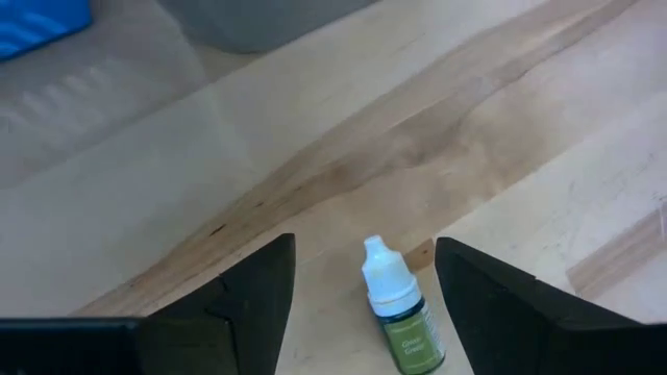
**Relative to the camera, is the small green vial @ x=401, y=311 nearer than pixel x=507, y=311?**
no

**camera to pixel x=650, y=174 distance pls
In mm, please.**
145 millimetres

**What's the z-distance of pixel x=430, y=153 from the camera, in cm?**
12.8 centimetres

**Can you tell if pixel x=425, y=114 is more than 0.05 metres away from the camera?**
yes

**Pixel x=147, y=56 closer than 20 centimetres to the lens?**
yes

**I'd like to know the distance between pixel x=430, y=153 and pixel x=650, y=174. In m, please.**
0.102 metres

